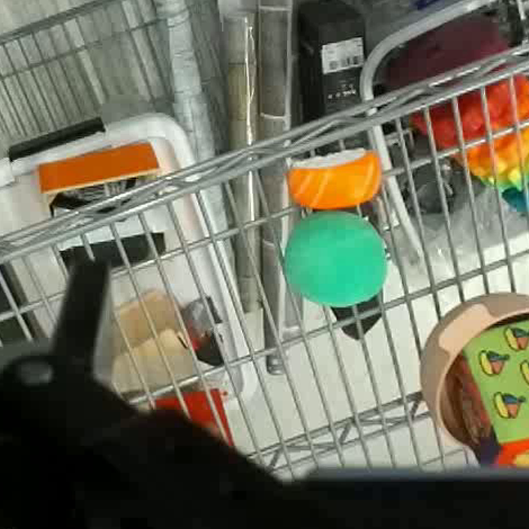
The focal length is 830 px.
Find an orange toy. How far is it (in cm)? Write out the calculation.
Position in the image: (334, 178)
Endpoints: (290, 191), (381, 172)
Apparent span = √((381 − 290)² + (191 − 172)²) = 93 px
True span ≈ 6.0 cm
Distance = focal length × true span / apparent span = 830 × 6.0 / 93 = 53.5 cm
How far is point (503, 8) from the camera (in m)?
1.07
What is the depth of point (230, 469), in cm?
9.0
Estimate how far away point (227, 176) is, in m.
0.55
